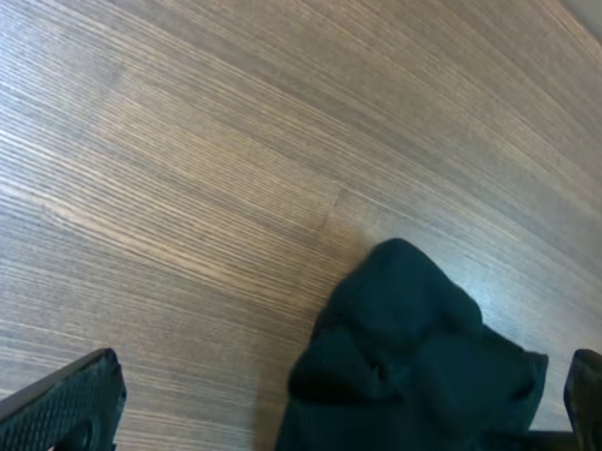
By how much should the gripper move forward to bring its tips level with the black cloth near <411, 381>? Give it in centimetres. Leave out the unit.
18.3
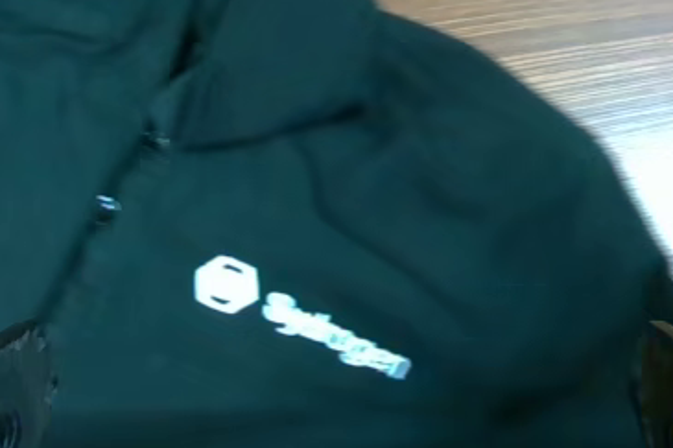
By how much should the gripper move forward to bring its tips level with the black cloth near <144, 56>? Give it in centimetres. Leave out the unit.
16.5
